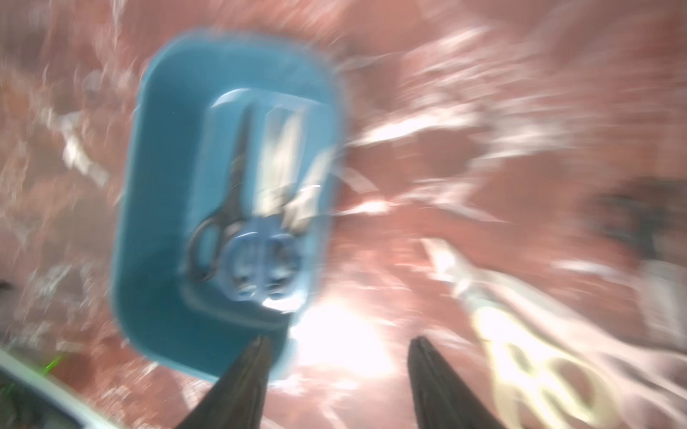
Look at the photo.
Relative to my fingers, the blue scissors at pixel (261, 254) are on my left.
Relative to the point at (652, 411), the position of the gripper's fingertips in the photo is higher.
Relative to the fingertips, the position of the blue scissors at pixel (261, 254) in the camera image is higher.
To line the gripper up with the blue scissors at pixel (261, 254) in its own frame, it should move 0.07 m left and 0.04 m down.
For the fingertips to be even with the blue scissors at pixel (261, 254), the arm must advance 0.12 m.
